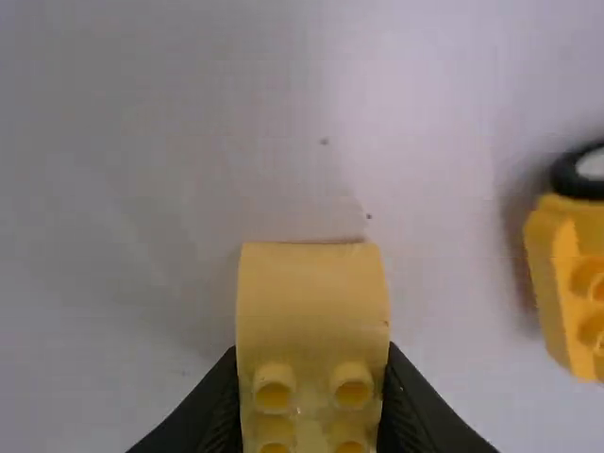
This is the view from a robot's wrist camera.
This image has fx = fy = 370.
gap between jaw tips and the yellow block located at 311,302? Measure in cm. 2.9 centimetres
